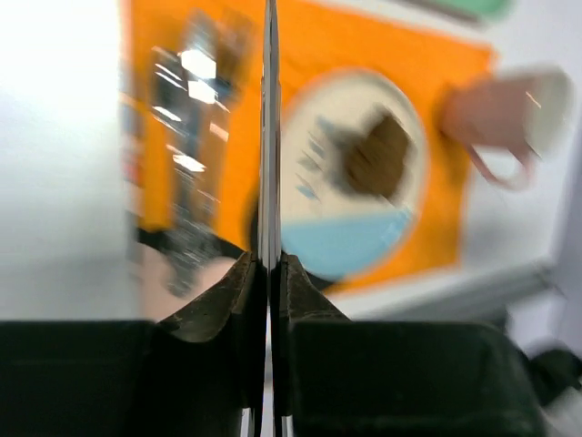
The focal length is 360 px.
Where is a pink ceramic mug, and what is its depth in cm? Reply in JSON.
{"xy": [516, 113], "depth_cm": 34.6}
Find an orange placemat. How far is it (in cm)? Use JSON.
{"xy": [322, 38], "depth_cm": 31.1}
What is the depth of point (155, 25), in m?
0.249
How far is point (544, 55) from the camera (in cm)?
48.5
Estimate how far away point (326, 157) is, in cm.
34.0
